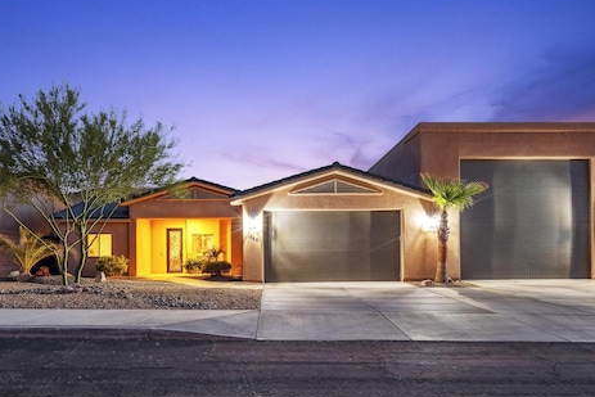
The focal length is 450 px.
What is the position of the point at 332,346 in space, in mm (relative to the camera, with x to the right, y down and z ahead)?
(565, 2425, 7412)

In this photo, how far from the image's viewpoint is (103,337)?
781 cm

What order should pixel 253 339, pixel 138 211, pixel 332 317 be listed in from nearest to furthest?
pixel 253 339, pixel 332 317, pixel 138 211

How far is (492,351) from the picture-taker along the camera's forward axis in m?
7.23

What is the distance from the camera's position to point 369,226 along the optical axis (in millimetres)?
17741

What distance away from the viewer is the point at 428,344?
752cm

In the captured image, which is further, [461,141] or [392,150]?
[392,150]

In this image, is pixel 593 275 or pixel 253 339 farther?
pixel 593 275

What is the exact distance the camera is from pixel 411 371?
6058 mm

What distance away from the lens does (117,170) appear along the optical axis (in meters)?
13.4

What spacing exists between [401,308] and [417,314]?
2.31ft

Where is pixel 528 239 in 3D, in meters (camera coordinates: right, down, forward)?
(9.43, 1.69, 18.69)

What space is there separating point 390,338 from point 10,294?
10001 millimetres

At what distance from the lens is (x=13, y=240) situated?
2196 cm

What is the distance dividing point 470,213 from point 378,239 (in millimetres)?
4183

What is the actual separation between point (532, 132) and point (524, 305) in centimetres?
955

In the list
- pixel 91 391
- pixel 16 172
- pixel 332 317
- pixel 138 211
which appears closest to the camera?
pixel 91 391

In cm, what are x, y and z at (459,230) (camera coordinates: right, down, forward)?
(647, 130, 1827)

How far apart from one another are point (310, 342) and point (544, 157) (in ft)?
51.0

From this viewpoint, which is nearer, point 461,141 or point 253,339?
point 253,339

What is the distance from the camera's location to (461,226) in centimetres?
1861

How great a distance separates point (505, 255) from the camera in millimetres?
18647

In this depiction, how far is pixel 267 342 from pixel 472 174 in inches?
556
